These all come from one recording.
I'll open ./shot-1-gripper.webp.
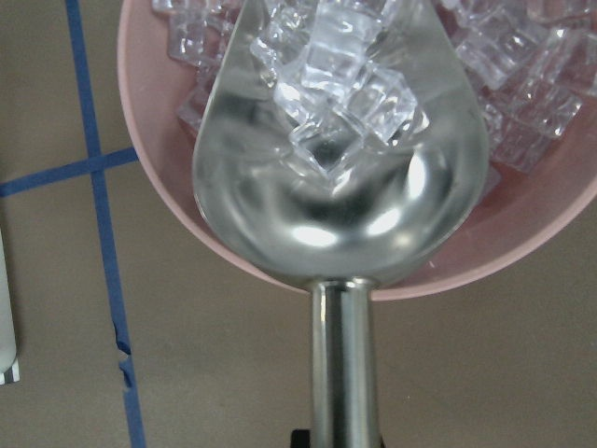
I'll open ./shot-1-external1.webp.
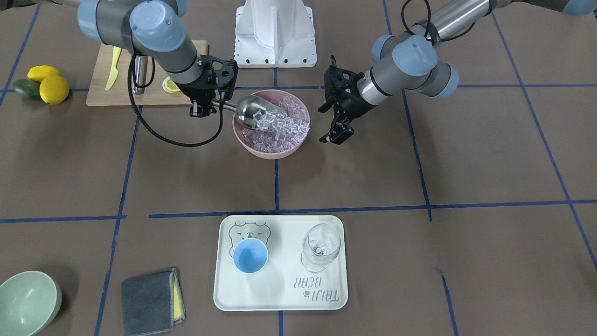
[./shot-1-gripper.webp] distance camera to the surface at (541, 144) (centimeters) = 18.1
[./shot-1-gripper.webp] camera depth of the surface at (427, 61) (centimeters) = 16.6
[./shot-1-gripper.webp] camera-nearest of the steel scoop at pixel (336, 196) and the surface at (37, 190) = steel scoop at pixel (336, 196)
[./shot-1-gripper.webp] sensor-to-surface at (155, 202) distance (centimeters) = 27.9
